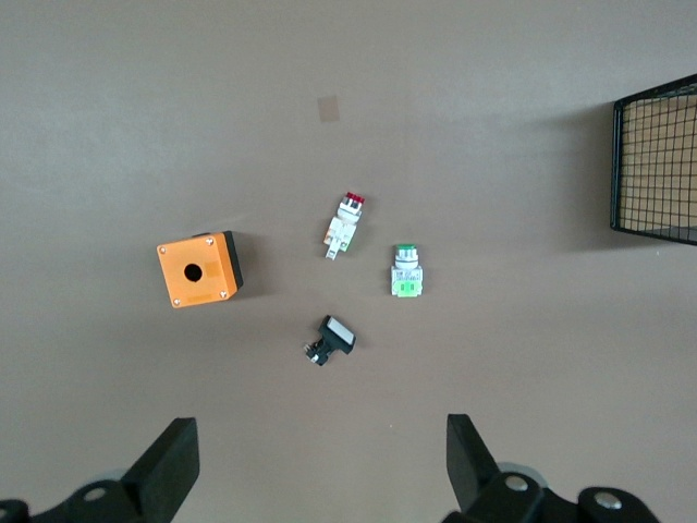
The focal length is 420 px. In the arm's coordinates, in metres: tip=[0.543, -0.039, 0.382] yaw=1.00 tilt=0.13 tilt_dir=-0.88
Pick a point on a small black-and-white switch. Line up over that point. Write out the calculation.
Small black-and-white switch: at (330, 339)
Where the gripper would land: (355, 250)
Error right in the picture ≈ -0.032 m
Error up in the picture ≈ -0.109 m
Picture right, in the arm's axes = (cos(yaw), sin(yaw)) = (cos(1.00), sin(1.00)) = (0.540, 0.841)
Picture up, in the arm's axes = (-sin(yaw), cos(yaw)) = (-0.841, 0.540)
Move = error right × picture right + error up × picture up = -0.032 × (0.540, 0.841) + (-0.109) × (-0.841, 0.540) = (0.074, -0.086) m
Goal = tip + move = (0.543, -0.039) + (0.074, -0.086) = (0.617, -0.125) m
Length of the move = √(0.074² + (-0.086)²) = 0.113 m
Lined up before moving (within 0.02 m)? 0.113 ≥ 0.02, so no
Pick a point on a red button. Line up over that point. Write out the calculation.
Red button: at (343, 224)
Where the gripper would land: (355, 250)
Error right in the picture ≈ -0.013 m
Error up in the picture ≈ 0.037 m
Picture right, in the arm's axes = (cos(yaw), sin(yaw)) = (cos(1.00), sin(1.00)) = (0.540, 0.841)
Picture up, in the arm's axes = (-sin(yaw), cos(yaw)) = (-0.841, 0.540)
Move = error right × picture right + error up × picture up = -0.013 × (0.540, 0.841) + 0.037 × (-0.841, 0.540) = (-0.038, 0.009) m
Goal = tip + move = (0.543, -0.039) + (-0.038, 0.009) = (0.505, -0.030) m
Length of the move = √((-0.038)² + 0.009²) = 0.039 m
Lined up before moving (within 0.02 m)? 0.039 ≥ 0.02, so no
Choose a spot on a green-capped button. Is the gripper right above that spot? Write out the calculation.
Green-capped button: at (405, 270)
Where the gripper would land: (355, 250)
Error right in the picture ≈ 0.063 m
Error up in the picture ≈ -0.022 m
Picture right, in the arm's axes = (cos(yaw), sin(yaw)) = (cos(1.00), sin(1.00)) = (0.540, 0.841)
Picture up, in the arm's axes = (-sin(yaw), cos(yaw)) = (-0.841, 0.540)
Move = error right × picture right + error up × picture up = 0.063 × (0.540, 0.841) + (-0.022) × (-0.841, 0.540) = (0.053, 0.041) m
Goal = tip + move = (0.543, -0.039) + (0.053, 0.041) = (0.596, 0.002) m
Length of the move = √(0.053² + 0.041²) = 0.067 m
Lined up (within 0.02 m)? 0.067 ≥ 0.02, so no
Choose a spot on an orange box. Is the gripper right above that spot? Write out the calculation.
Orange box: at (196, 270)
Where the gripper would land: (355, 250)
Error right in the picture ≈ -0.189 m
Error up in the picture ≈ -0.012 m
Picture right, in the arm's axes = (cos(yaw), sin(yaw)) = (cos(1.00), sin(1.00)) = (0.540, 0.841)
Picture up, in the arm's axes = (-sin(yaw), cos(yaw)) = (-0.841, 0.540)
Move = error right × picture right + error up × picture up = -0.189 × (0.540, 0.841) + (-0.012) × (-0.841, 0.540) = (-0.092, -0.165) m
Goal = tip + move = (0.543, -0.039) + (-0.092, -0.165) = (0.451, -0.204) m
Length of the move = √((-0.092)² + (-0.165)²) = 0.189 m
Lined up (within 0.02 m)? 0.189 ≥ 0.02, so no
